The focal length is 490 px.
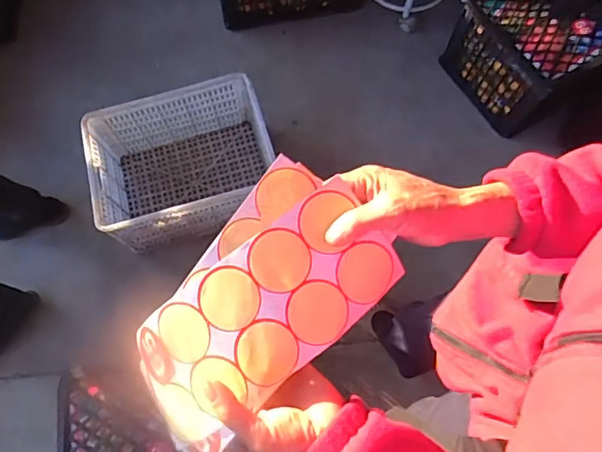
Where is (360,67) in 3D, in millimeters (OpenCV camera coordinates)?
(208, -582, 1751)

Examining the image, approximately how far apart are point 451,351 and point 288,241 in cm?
28.5

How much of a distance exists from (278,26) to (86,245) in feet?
3.353

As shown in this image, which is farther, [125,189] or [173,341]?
[125,189]

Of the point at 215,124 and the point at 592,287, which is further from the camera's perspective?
the point at 215,124

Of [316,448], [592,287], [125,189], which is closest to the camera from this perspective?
[592,287]

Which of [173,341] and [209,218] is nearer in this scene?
[173,341]

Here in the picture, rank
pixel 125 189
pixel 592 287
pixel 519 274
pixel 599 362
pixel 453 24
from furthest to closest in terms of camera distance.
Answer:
pixel 453 24 > pixel 125 189 > pixel 519 274 > pixel 592 287 > pixel 599 362

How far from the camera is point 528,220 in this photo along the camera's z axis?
423 millimetres

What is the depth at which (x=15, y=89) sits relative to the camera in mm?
1764

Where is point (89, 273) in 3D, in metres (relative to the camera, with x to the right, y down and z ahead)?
(-0.668, 0.143, 1.512)

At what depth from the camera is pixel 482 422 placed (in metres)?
0.582

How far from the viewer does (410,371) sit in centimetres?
133.6

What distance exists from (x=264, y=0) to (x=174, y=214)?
85.0 centimetres

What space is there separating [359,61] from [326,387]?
1519mm

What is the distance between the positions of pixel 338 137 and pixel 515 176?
131.6cm

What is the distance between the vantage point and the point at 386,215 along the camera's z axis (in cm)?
39.9

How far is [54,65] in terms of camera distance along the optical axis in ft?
6.083

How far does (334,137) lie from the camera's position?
1711 millimetres

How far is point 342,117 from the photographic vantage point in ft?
5.645

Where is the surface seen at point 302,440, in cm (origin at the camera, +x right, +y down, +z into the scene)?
(-0.2, 15.6, 39.7)

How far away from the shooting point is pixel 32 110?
1.778 metres

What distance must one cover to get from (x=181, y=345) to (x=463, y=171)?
1.476 metres
